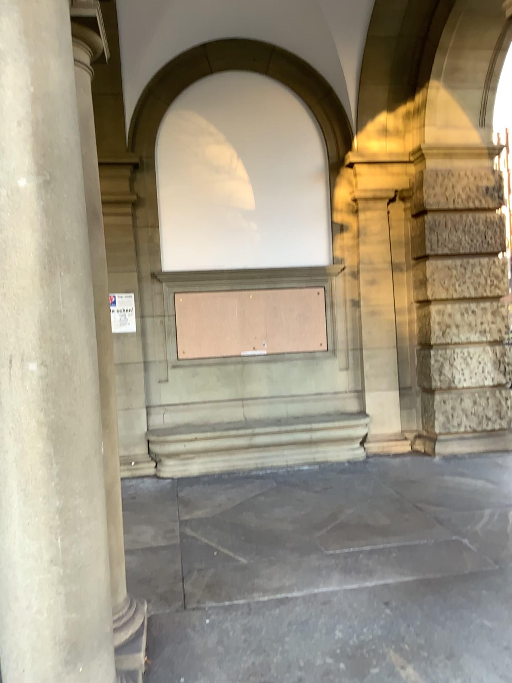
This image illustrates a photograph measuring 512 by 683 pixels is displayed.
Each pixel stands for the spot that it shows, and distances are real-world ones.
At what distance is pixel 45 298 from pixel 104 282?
0.87 meters

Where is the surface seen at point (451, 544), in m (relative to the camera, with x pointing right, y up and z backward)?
(1.32, -1.42, -3.81)

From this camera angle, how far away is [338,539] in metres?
3.98

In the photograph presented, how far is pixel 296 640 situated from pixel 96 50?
3.13m

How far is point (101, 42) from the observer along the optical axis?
285 cm

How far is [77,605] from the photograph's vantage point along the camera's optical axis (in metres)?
2.04

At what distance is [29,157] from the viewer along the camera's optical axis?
1.98 m

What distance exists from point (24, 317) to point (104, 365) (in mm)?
744

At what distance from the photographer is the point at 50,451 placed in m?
1.98

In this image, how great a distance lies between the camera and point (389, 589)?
325 centimetres

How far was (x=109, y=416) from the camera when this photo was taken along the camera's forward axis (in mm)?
2738

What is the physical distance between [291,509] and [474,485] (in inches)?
66.0

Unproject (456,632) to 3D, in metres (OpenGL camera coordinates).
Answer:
(0.99, -1.47, -2.79)

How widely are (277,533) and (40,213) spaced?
119 inches

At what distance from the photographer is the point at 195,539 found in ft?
13.5

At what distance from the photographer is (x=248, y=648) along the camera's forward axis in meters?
2.76

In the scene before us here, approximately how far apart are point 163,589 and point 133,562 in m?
0.45

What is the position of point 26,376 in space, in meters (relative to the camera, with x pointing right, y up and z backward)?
(-0.80, -0.15, -1.98)
